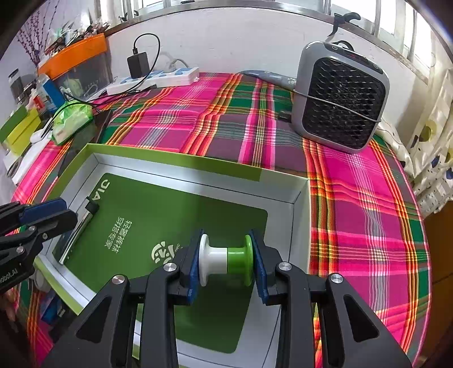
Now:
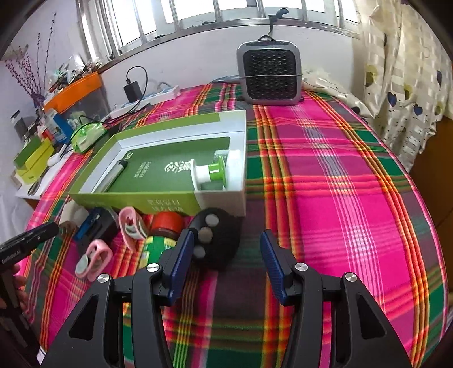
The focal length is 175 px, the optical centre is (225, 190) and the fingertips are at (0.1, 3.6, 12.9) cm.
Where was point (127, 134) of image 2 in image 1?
[105, 149]
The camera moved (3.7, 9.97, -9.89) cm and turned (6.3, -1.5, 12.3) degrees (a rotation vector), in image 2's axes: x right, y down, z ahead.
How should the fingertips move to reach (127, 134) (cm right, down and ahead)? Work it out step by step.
Match in image 1: (105, 149)
Lens distortion: too large to triangulate
Estimated depth ≈ 26.2 cm
Right of the camera ≈ -17.3 cm
Down from the camera ≈ -9.9 cm
From the fingertips = (right, down, depth) - fingertips = (-17.3, -9.9, 26.2) - (0.1, 3.6, 12.9) = (-17.4, -13.5, 13.3) cm
If I closed now, would that point be between the fingertips? no
